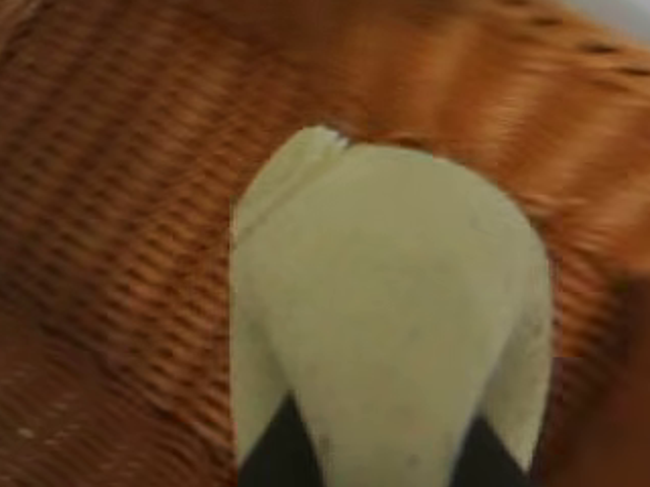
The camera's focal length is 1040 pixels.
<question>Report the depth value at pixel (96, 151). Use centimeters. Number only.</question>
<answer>34.4</answer>
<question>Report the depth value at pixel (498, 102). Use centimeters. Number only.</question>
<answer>29.2</answer>
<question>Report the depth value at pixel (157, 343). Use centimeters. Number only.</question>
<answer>33.4</answer>
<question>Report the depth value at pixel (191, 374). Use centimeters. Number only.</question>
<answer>33.3</answer>
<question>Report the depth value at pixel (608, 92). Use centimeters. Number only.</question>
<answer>25.8</answer>
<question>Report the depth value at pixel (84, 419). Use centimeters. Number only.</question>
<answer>30.6</answer>
